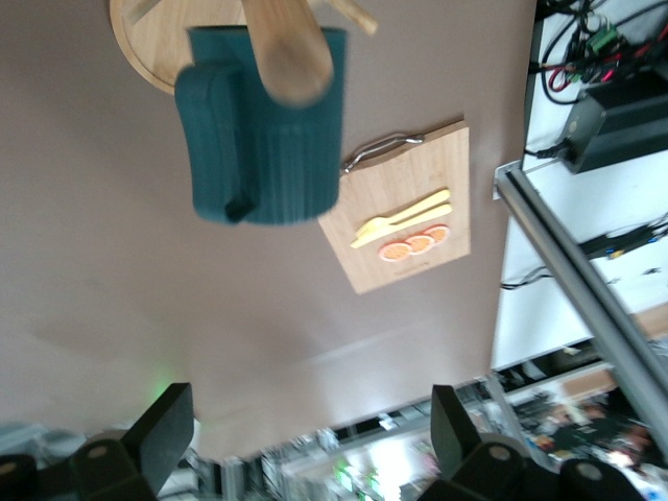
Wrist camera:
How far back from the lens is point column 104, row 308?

~0.675 m

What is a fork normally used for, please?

Picking up and eating food.

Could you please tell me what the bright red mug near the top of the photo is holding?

The mug is actually dark teal rather than bright red, and a wooden utensil appears to be in it.

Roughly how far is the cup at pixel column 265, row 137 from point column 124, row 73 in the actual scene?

~0.288 m

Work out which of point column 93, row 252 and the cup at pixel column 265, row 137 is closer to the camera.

the cup at pixel column 265, row 137

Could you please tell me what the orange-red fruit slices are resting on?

The fruit slices are resting on the rectangular wooden board with a metal handle.

